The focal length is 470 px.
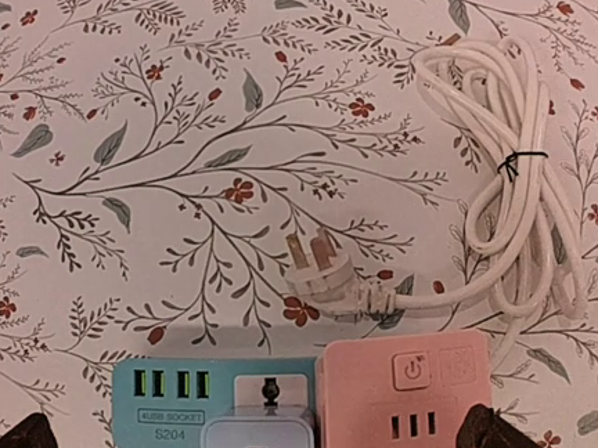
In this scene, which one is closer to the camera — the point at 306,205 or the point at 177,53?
the point at 306,205

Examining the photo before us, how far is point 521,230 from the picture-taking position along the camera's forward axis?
227 mm

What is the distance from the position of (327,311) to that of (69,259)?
15.3 centimetres

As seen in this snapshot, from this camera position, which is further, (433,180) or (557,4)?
(557,4)

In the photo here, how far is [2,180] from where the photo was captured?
273mm

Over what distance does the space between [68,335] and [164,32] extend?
213 mm

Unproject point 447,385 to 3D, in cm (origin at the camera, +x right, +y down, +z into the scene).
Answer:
(5.1, 5.5, 15.0)

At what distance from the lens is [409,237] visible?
0.850 feet

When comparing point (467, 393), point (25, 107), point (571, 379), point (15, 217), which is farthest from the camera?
point (25, 107)

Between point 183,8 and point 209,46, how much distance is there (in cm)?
4.4

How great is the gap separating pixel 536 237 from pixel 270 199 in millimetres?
150

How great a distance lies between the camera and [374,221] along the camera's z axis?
262 mm

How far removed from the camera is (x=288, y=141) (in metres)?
0.277

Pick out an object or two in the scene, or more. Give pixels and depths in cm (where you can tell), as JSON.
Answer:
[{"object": "coiled white cord", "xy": [505, 176]}, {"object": "pink cube socket", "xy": [404, 418], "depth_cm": 14.7}, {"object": "teal USB strip", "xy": [169, 405], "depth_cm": 20.5}, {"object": "white plug", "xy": [325, 273], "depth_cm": 22.3}]

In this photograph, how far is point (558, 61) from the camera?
293 mm

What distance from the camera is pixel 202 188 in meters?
0.269

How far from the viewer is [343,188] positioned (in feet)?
0.878

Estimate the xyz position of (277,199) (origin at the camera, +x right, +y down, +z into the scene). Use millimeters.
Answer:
(-12, -14, 267)
